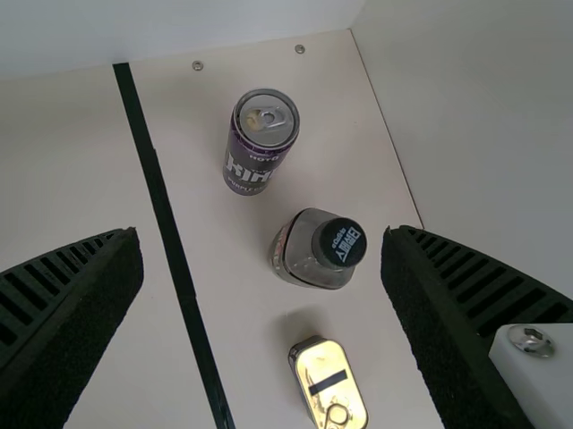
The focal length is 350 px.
Which is at a greater distance from the camera, the point at column 504, row 52 or the point at column 166, row 208?
point at column 166, row 208
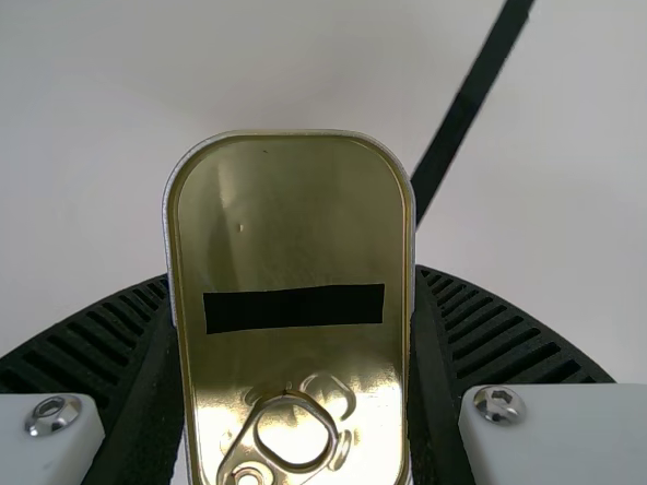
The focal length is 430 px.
Which is at a greater distance from the camera, the point at column 553, row 225 or the point at column 96, row 145?
point at column 553, row 225
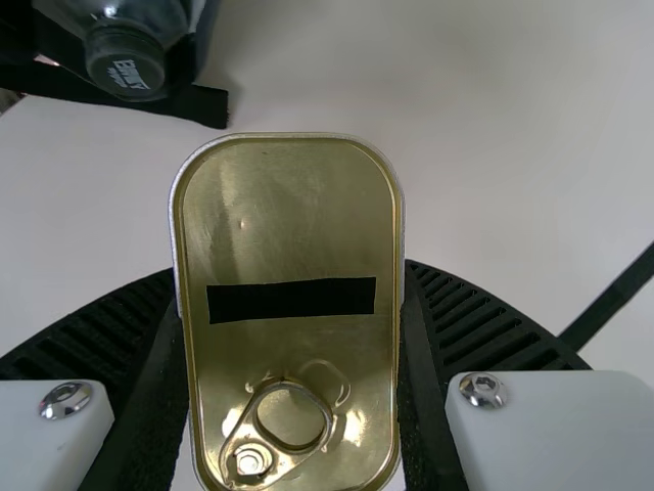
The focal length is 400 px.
Which is at a greater distance from the camera, the point at column 447, row 335 or the point at column 528, row 202?
point at column 528, row 202
